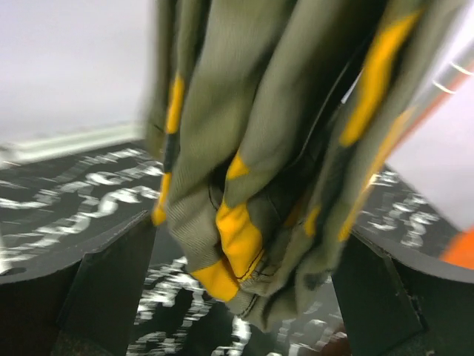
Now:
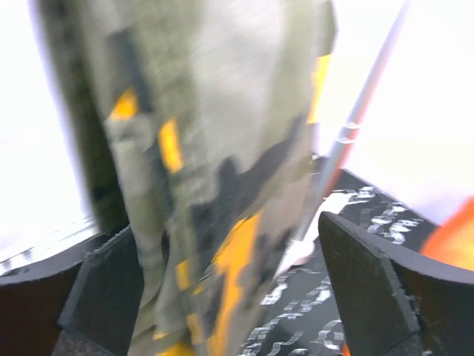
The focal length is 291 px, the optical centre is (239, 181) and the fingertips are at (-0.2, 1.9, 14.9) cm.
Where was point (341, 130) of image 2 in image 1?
[445, 70]
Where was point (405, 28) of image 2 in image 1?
out of view
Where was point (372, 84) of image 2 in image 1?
out of view
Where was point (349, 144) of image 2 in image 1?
[446, 95]
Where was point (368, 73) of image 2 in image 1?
out of view
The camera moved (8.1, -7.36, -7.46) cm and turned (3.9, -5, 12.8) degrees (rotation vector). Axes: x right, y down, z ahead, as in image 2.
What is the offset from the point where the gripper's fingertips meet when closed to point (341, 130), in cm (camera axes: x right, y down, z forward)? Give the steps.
Match in image 1: (445, 70)
Lens distortion: small
Corrected for the turn = (445, 70) rotated by (-3.9, 5, -12.8) degrees = (449, 39)
Shift in x = 449 - 341 = 108 px
Pixels from centre = 449 - 239 = 210 px
Depth = (focal length · move right - pixels from centre · move ahead) / shift = (291 · 8.1 - 210 · (-7.46)) / 108 = (2357.1 - (-1566.6)) / 108 = 3923.7 / 108 = 36.3 cm
Right of the camera = (x - centre x) · depth / focal length = (341 - 239) · 36.3 / 291 = 12.7 cm
Down from the camera = (y - centre y) · depth / focal length = (130 - 181) · 36.3 / 291 = -6.4 cm
Offset = (right, down, depth) - fingertips = (12.7, -6.4, 36.3) - (-0.2, 1.9, 14.9) = (12.9, -8.3, 21.4) cm
Between the fingers? no
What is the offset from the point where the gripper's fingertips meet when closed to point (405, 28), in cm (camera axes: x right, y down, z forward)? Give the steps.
Match in image 1: out of view, so can't triangulate
Estimated depth ≈ 27.5 cm
Right of the camera ≈ 15.9 cm
Down from the camera ≈ -14.6 cm
Offset = (right, down, depth) - fingertips = (15.9, -14.6, 27.5) - (-0.2, 1.9, 14.9) = (16.1, -16.5, 12.6) cm
Between the fingers? no
